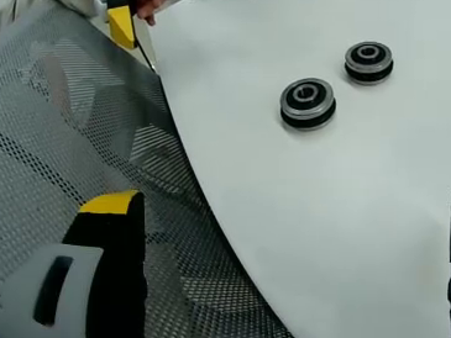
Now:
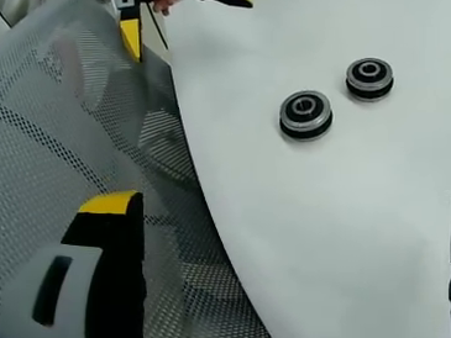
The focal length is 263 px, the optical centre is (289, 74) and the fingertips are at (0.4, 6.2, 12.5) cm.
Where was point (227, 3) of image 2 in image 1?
out of view
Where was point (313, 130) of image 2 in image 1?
[315, 118]
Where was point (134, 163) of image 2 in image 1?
[126, 178]
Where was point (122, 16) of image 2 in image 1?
[110, 6]
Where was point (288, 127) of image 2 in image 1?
[289, 116]
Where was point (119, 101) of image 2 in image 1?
[108, 117]
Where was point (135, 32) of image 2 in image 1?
[127, 19]
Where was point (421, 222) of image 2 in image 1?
[424, 214]
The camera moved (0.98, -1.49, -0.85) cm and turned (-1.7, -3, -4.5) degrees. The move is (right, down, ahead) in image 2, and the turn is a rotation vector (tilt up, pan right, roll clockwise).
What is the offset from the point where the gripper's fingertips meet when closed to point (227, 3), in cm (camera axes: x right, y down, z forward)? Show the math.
Same point in image 1: out of view, so can't triangulate
Depth ≈ 30.9 cm
Right of the camera ≈ -7.6 cm
Down from the camera ≈ -8.9 cm
From the fingertips = (right, down, depth) - fingertips = (-7.6, -8.9, 30.9) - (0.4, 6.2, 12.5) = (-8.0, -15.1, 18.4) cm
Between the fingers? no
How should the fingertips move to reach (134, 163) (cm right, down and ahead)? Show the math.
Same point in image 1: (126, 178)
Lens distortion: too large to triangulate
Depth ≈ 19.1 cm
Right of the camera ≈ -13.6 cm
Down from the camera ≈ 7.8 cm
From the fingertips = (right, down, depth) - fingertips = (-13.6, 7.8, 19.1) - (0.4, 6.2, 12.5) = (-14.0, 1.6, 6.6) cm
Between the fingers? no
